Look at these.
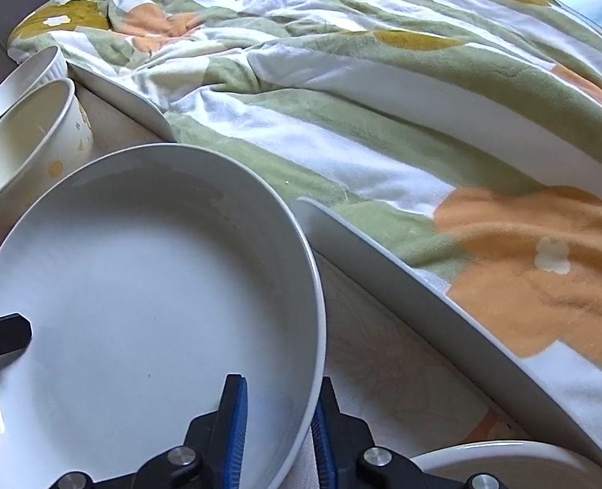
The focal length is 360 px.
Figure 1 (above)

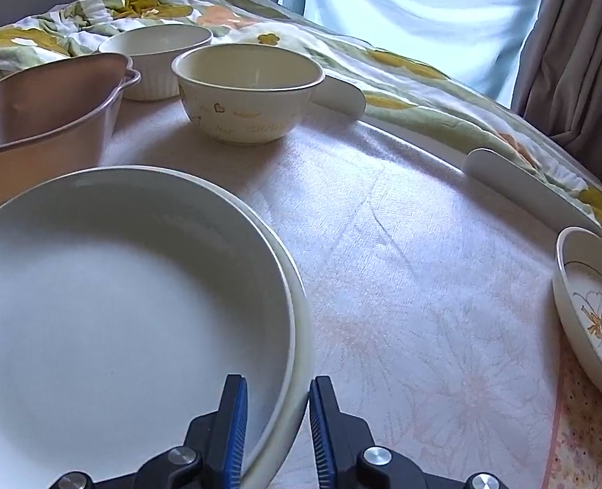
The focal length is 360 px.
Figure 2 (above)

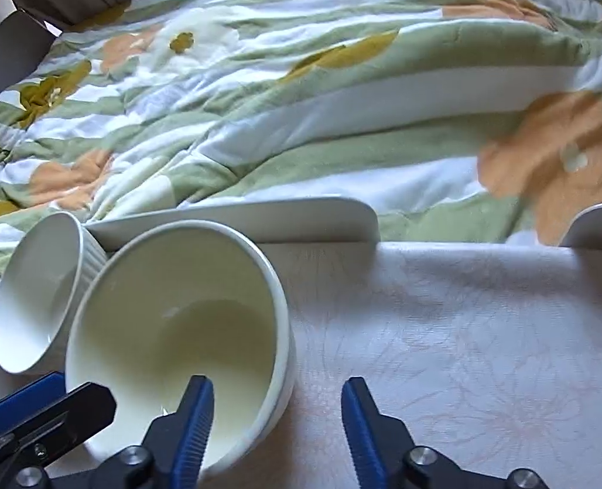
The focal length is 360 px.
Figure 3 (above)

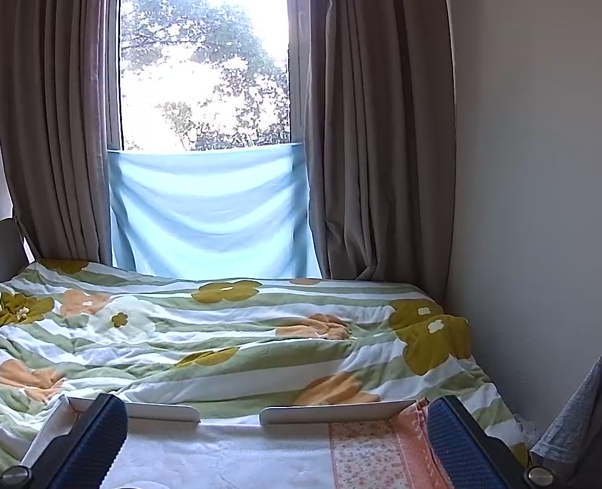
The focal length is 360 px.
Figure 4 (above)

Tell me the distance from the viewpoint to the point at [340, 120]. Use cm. 143.1 centimeters
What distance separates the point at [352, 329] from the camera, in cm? 118.4 centimeters
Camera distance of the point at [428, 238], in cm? 149.3 centimeters
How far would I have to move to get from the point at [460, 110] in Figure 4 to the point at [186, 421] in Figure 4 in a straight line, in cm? 145.8 centimeters
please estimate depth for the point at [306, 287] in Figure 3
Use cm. 18.2 centimeters
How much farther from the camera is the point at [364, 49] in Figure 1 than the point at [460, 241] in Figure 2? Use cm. 17.8 centimeters
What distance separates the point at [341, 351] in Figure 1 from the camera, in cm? 13.7 centimeters
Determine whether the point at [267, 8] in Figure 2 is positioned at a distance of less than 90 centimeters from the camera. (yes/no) no
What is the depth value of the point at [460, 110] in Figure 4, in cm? 132.8 centimeters
